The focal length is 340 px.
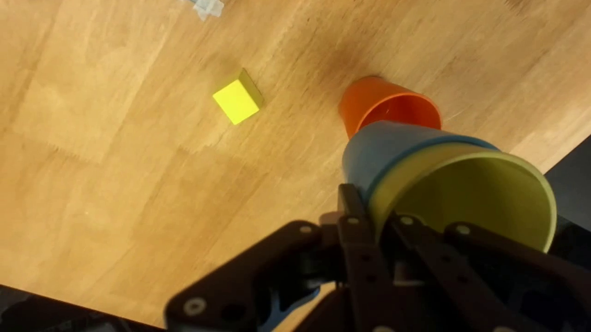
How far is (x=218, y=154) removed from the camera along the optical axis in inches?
14.05

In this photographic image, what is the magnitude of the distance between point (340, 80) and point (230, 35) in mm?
112

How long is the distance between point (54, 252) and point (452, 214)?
0.43m

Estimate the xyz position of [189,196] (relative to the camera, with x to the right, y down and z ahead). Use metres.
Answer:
(-0.120, 0.032, 0.378)

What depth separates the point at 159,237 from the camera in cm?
40.3

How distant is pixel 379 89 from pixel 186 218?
259 millimetres

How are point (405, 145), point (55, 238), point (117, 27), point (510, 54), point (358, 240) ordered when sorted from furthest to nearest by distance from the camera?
point (55, 238) → point (510, 54) → point (117, 27) → point (405, 145) → point (358, 240)

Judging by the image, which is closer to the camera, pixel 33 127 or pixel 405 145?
pixel 405 145

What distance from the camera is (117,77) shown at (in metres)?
0.30

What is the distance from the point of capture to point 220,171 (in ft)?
1.21

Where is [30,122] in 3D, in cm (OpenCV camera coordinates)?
(-24.7, -4.2, 31.4)

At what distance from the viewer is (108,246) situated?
399 mm

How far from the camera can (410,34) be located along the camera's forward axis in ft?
1.05

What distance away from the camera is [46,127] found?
31.8cm

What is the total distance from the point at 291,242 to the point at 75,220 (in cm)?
35.8

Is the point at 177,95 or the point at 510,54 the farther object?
the point at 510,54

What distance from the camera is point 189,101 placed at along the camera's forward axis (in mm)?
324
